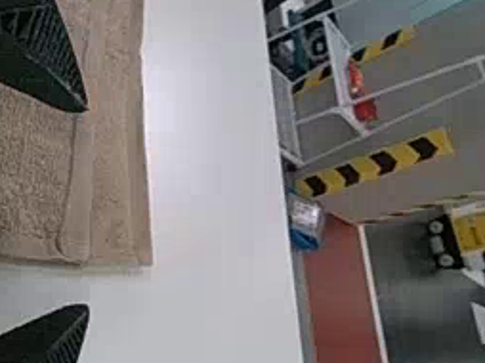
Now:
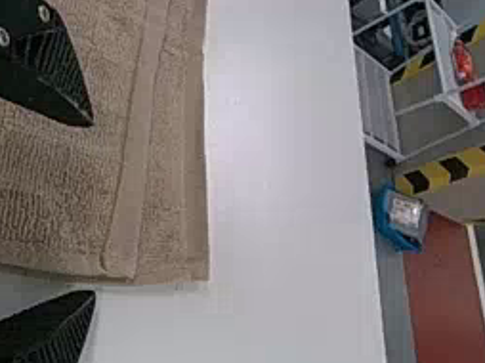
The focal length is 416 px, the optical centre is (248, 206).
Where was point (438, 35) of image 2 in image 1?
[334, 52]
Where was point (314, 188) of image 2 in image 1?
[238, 185]
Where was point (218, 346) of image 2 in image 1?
[161, 324]
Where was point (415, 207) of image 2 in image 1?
[313, 209]
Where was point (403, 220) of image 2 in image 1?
[303, 221]
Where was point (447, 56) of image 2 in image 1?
[342, 72]
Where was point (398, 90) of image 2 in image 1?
[299, 100]
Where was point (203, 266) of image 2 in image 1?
[147, 253]
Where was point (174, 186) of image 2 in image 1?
[120, 179]
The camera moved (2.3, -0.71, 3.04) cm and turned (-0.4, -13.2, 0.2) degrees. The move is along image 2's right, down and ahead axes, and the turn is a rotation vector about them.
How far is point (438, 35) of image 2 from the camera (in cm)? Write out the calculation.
In image 1: (334, 52)
Lens distortion: small
Corrected for the turn = (334, 52) rotated by (0.4, 13.2, -0.2) degrees = (441, 36)
Parallax in x = 441 - 438 = 3 px, too small to triangulate
Depth ≈ 172.2 cm
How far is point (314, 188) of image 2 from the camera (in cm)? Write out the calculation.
In image 1: (238, 185)
Lens distortion: small
Corrected for the turn = (238, 185) rotated by (0.4, 13.2, -0.2) degrees = (335, 181)
Parallax in x = 335 - 314 = 21 px
Pixels from centre = 335 - 248 = 87 px
Depth = (focal length × move right - pixels from centre × move ahead) / parallax = (416 × 2.3 - 87 × 3.04) / 21 = (956.8 - 264.48) / 21 = 692.32 / 21 = 33.0 cm
